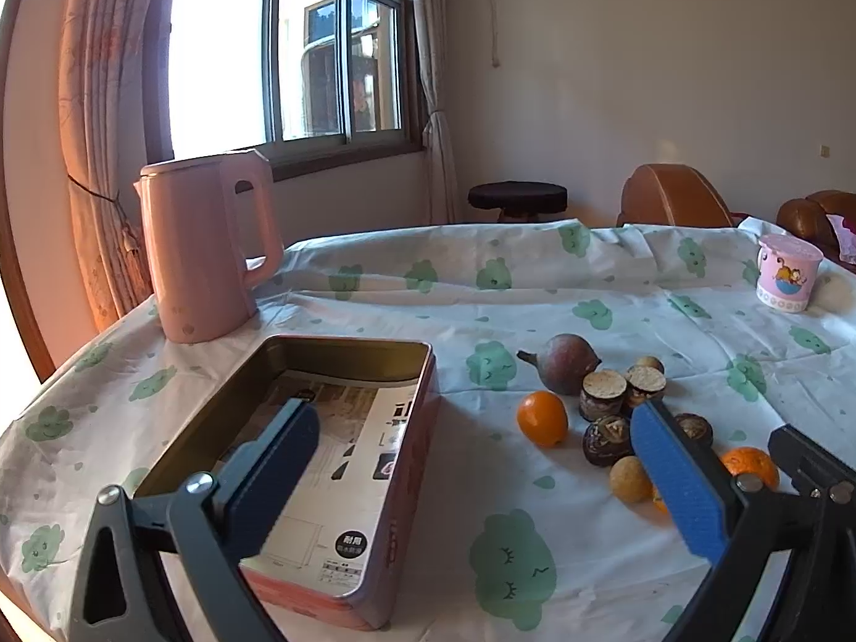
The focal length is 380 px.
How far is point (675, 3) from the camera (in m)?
1.686
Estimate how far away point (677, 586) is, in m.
0.128
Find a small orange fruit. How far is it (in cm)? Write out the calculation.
Position in the image: (540, 414)
Opposite edges: (520, 427), (566, 411)
Apparent size = √((566 - 520)² + (427 - 411)²) = 49 px
Physical size ≈ 3.2 cm
Distance from the camera = focal length × physical size / apparent size = 380 × 3.2 / 49 = 24.8 cm
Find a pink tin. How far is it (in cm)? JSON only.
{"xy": [787, 261], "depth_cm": 35.6}
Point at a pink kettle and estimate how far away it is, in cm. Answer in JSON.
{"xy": [201, 275], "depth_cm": 35.5}
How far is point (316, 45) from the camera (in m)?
1.423
